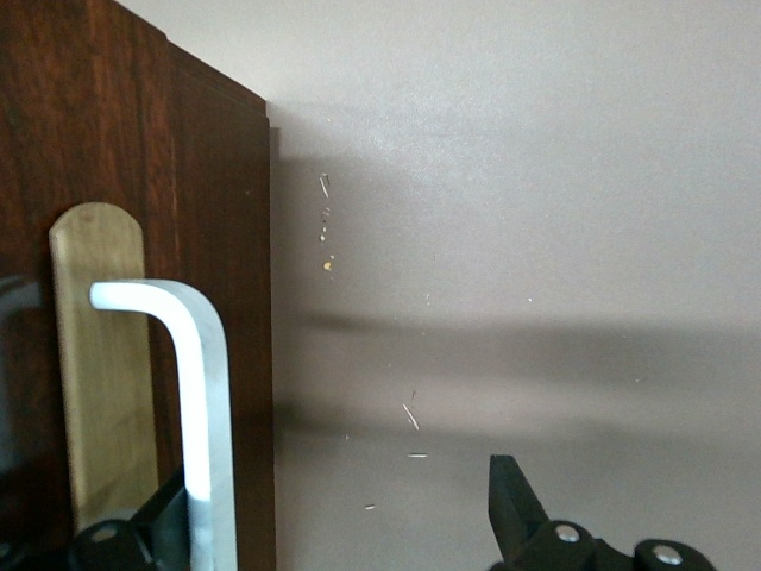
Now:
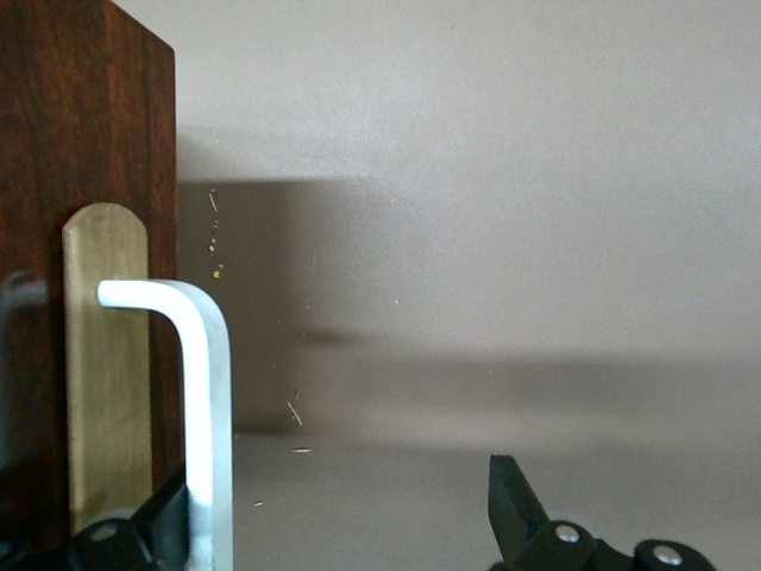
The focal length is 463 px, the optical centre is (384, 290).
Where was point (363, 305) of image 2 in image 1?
[491, 302]
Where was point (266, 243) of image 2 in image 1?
[383, 232]
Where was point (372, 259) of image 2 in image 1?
[503, 252]
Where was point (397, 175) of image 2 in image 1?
[536, 156]
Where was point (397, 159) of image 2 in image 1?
[536, 138]
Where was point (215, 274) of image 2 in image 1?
[326, 266]
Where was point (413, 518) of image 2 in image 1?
hidden
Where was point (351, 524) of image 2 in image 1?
[469, 533]
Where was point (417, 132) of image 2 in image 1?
[562, 106]
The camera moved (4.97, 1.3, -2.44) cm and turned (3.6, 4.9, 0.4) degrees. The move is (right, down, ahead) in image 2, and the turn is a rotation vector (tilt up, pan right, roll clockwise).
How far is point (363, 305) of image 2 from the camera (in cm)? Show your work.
Match in image 1: (491, 302)
Lens distortion: small
With the camera's turn undone = (491, 302) rotated by (-3.6, -4.9, -0.4) degrees = (450, 330)
Shift in x = 450 - 363 = 87 px
Pixels from centre = 450 - 384 = 66 px
Depth = (focal length * move right - pixels from centre * move ahead) / shift = (463 * 4.97 - 66 * (-2.44)) / 87 = (2301.11 - (-161.04)) / 87 = 2462.15 / 87 = 28.3 cm
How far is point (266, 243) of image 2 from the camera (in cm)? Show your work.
Match in image 1: (383, 232)
Lens distortion: small
With the camera's turn undone = (383, 232) rotated by (-3.6, -4.9, -0.4) degrees = (343, 261)
Shift in x = 343 - 266 = 77 px
Pixels from centre = 343 - 384 = -41 px
Depth = (focal length * move right - pixels from centre * move ahead) / shift = (463 * 4.97 - (-41) * (-2.44)) / 77 = (2301.11 - 100.04) / 77 = 2201.07 / 77 = 28.6 cm
